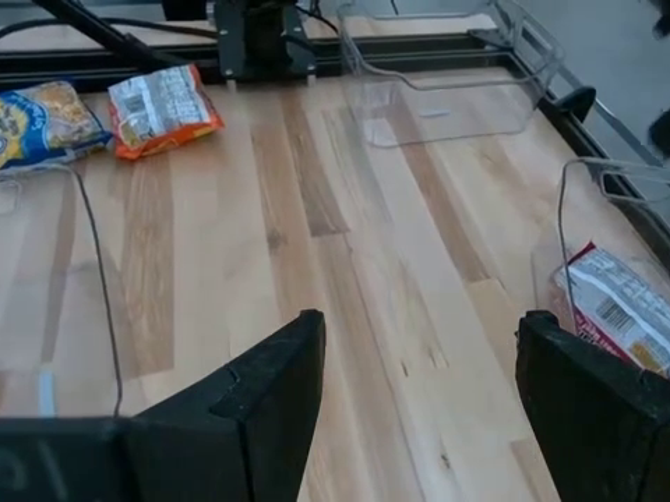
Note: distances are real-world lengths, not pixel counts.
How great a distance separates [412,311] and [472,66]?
0.449 metres

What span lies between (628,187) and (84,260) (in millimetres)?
580

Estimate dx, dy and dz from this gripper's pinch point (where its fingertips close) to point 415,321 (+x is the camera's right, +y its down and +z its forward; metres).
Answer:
(0.052, 0.043, 0.289)

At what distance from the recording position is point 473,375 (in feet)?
1.192

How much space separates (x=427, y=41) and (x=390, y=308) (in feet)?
1.581

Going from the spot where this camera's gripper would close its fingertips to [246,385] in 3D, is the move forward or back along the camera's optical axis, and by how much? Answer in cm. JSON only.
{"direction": "back", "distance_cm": 3.8}

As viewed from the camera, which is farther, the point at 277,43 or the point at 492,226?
the point at 277,43

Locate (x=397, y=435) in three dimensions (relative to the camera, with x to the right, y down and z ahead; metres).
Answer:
(0.047, 0.139, 0.334)

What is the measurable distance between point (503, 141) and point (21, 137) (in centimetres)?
54.2

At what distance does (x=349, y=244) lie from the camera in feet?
1.482

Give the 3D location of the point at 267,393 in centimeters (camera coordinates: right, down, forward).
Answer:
(-1.0, 2.1, 6.9)

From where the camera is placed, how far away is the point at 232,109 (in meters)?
0.590

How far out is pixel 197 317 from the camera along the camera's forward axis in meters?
0.399

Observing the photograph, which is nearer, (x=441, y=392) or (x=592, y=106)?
(x=441, y=392)

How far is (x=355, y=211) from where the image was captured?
0.481 meters

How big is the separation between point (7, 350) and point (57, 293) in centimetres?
5.8

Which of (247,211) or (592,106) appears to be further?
(592,106)

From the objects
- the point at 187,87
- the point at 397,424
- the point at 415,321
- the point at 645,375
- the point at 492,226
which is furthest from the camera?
the point at 187,87

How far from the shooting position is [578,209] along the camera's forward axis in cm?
48.9

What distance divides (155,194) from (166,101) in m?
0.114

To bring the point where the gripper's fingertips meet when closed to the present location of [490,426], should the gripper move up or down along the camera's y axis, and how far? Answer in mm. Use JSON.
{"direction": "down", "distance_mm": 116}

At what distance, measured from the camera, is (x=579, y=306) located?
35.5 centimetres

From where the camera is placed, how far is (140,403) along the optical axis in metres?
0.350

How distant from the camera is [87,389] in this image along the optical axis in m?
0.357

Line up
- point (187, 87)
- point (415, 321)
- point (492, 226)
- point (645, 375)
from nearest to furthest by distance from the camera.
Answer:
point (645, 375)
point (415, 321)
point (492, 226)
point (187, 87)

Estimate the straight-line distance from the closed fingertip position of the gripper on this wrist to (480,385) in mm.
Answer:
284

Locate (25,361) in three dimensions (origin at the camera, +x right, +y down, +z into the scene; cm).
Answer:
(-24.1, 8.7, 37.2)
